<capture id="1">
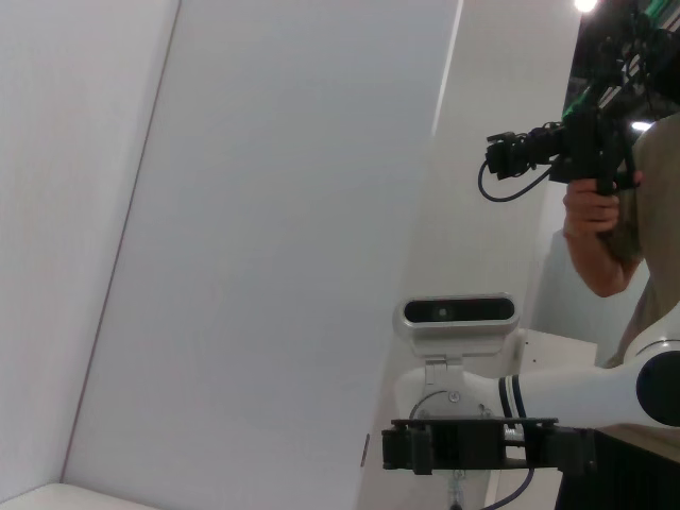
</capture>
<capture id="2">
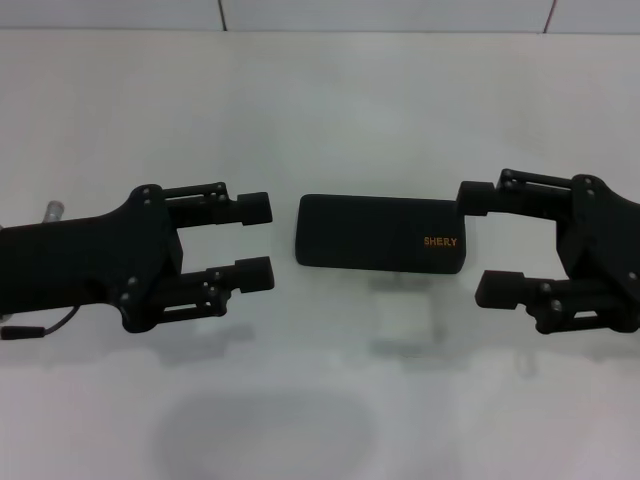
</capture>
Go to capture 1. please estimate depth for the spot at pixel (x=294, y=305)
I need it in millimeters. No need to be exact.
Estimated at 866 mm.
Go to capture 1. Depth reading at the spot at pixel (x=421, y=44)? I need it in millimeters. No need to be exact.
About 899 mm.
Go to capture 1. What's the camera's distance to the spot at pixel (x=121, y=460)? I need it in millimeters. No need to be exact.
Approximately 855 mm.
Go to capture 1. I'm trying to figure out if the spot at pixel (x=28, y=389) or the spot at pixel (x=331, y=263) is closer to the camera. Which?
The spot at pixel (x=28, y=389) sits closer.
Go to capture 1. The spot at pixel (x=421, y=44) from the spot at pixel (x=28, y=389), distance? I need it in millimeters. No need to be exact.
~666 mm
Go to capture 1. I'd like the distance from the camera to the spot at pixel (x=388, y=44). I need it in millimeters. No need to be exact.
905 mm or so.
